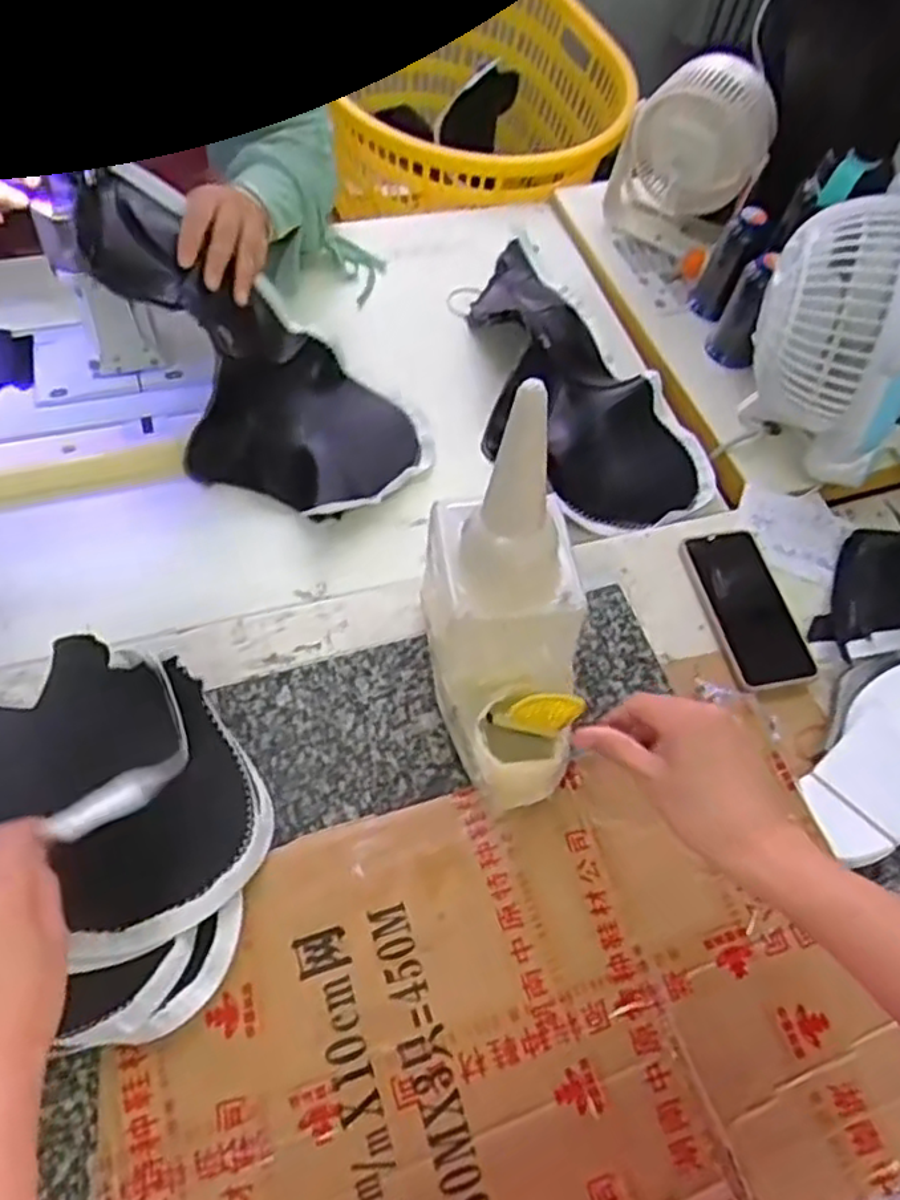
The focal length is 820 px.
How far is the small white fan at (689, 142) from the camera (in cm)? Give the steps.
Edges: (739, 56), (652, 247)
Physical span ≈ 24.3 cm
Span in pixels = √((739 − 652)² + (247 − 56)²) = 210 px
Depth = focal length × physical span ÷ span in pixels = 820 × 24.3 ÷ 210 = 94.9 cm
